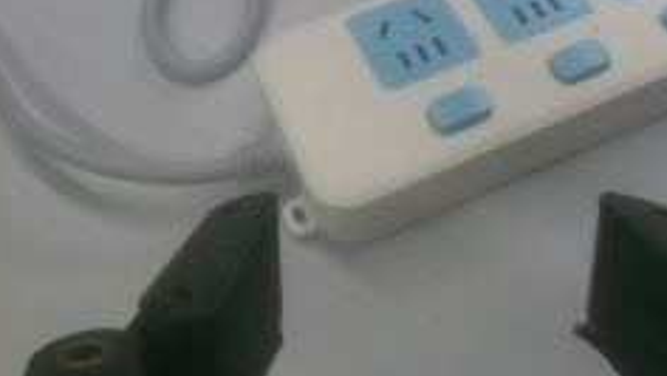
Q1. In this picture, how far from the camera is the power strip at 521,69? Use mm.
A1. 186

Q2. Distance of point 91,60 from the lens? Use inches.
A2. 9.8

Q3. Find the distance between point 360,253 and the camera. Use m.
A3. 0.195

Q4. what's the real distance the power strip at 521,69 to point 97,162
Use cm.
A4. 13.6

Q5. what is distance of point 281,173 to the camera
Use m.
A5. 0.212

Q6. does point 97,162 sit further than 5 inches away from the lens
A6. Yes

